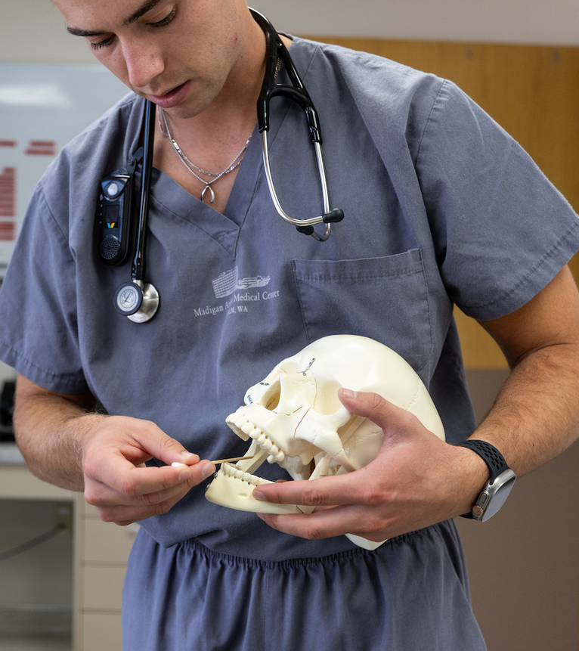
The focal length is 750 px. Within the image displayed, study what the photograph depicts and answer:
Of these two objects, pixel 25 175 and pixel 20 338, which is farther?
pixel 25 175

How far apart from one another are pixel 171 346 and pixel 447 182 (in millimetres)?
404

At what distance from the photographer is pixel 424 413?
0.89m

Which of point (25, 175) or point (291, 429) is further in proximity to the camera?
point (25, 175)

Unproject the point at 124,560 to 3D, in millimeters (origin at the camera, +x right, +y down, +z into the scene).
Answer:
(-626, 891, 2818)

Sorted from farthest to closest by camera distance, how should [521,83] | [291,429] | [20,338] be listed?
[521,83] → [20,338] → [291,429]

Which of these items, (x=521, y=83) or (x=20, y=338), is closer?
(x=20, y=338)

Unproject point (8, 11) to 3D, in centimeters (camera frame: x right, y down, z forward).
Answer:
(-123, -138, 322)

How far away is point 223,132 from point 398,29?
253 centimetres

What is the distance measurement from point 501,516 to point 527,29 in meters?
2.08

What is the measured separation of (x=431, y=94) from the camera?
929 millimetres

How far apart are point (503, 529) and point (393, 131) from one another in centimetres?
256

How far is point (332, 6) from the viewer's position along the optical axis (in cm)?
324

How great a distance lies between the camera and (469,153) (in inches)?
36.0

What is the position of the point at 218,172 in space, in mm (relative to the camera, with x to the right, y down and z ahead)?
(-98, -211, 1021)

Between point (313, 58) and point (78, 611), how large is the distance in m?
2.47

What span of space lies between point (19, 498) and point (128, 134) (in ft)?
8.36

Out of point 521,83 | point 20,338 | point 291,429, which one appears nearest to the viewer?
point 291,429

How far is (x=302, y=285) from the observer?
92 cm

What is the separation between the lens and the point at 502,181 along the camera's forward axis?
0.93 meters

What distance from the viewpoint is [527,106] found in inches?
119

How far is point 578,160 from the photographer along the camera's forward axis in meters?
3.05

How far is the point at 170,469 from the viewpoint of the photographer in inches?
30.3
